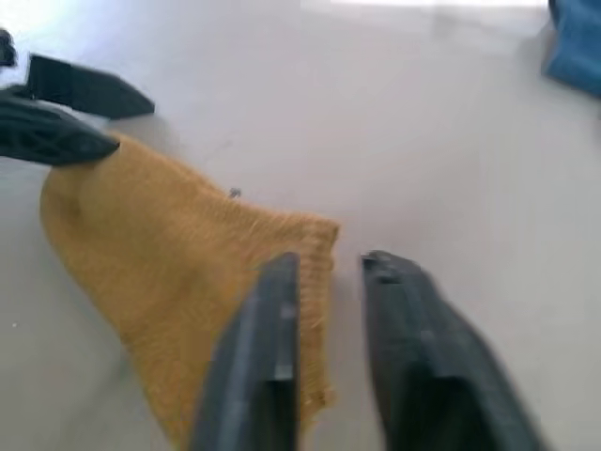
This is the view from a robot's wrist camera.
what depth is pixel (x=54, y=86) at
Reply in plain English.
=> It's 22.6 cm away.
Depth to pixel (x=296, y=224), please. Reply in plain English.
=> Maybe 13.0 cm.
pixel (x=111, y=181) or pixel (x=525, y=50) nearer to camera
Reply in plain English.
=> Pixel (x=111, y=181), by the look of it.
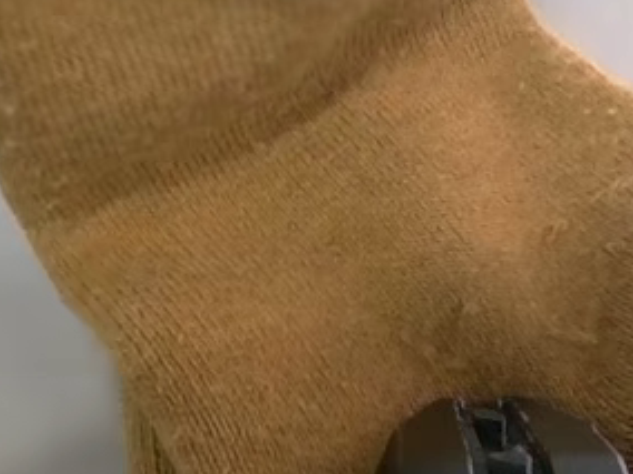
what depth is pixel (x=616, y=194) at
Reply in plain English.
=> It's 10.2 cm away.
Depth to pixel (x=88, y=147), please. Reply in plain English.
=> Maybe 9.9 cm.
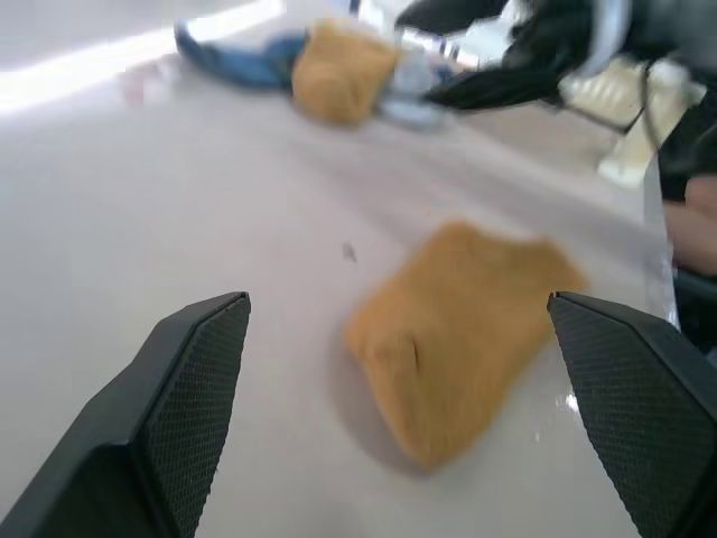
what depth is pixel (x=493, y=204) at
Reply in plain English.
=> It's 31.2 cm away.
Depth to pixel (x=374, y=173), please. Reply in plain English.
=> Maybe 29.3 cm.
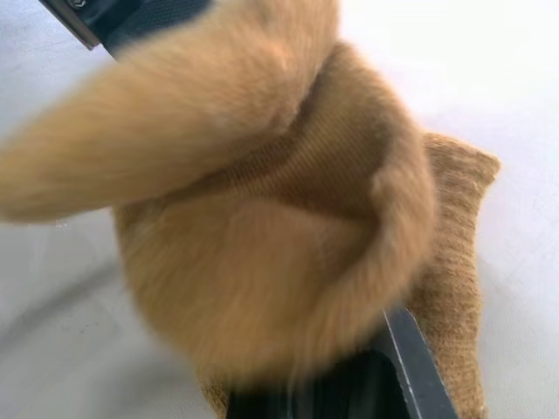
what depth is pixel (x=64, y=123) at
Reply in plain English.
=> It's 6.6 cm away.
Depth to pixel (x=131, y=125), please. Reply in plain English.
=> Maybe 6.8 cm.
